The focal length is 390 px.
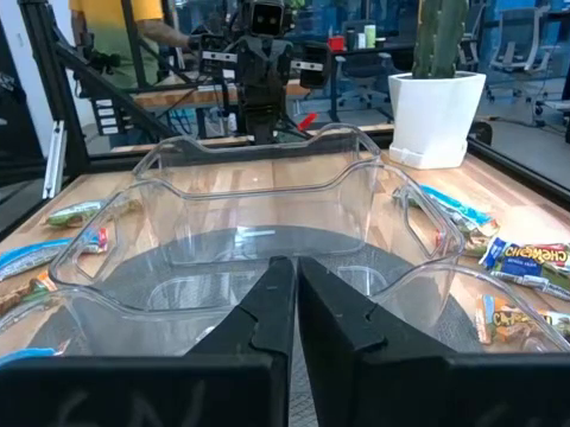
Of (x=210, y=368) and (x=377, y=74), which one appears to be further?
(x=377, y=74)

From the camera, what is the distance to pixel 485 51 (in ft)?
16.114

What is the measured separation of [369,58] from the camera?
4.374 metres

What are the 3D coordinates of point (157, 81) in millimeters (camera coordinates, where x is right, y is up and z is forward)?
(-654, 677, 1938)

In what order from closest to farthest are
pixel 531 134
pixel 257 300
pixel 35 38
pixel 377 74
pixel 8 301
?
pixel 257 300
pixel 8 301
pixel 35 38
pixel 531 134
pixel 377 74

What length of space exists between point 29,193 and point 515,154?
3379mm

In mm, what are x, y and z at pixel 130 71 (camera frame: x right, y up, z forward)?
(-783, 716, 1900)

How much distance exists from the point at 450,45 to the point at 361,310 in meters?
0.624

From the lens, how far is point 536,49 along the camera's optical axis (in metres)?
4.545

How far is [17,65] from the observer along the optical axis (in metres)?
2.944

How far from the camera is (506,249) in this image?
370mm

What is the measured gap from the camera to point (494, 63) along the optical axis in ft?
16.005

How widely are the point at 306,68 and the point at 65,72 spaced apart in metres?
0.433

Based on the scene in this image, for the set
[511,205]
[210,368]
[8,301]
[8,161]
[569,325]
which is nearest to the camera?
[210,368]

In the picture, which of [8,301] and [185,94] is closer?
[8,301]

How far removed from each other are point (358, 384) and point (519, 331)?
0.287 metres

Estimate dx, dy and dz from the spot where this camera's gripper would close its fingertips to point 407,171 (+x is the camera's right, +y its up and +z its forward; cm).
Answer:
(19.2, 8.6, 52.5)

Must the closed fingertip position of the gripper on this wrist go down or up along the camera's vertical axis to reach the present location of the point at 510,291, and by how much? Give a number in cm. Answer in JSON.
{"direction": "down", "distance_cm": 4.5}

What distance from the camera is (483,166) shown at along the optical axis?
0.635m

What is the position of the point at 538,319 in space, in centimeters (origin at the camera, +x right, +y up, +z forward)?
(18.2, -7.7, 28.7)

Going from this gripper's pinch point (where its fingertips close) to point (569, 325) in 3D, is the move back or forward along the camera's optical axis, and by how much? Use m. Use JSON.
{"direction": "forward", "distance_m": 0.173}

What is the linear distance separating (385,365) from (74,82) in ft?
2.606

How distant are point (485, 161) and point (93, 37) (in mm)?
1831

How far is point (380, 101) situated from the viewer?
16.724 ft

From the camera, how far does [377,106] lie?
5051 millimetres

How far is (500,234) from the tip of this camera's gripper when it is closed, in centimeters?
41.0

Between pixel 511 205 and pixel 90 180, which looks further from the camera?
pixel 90 180
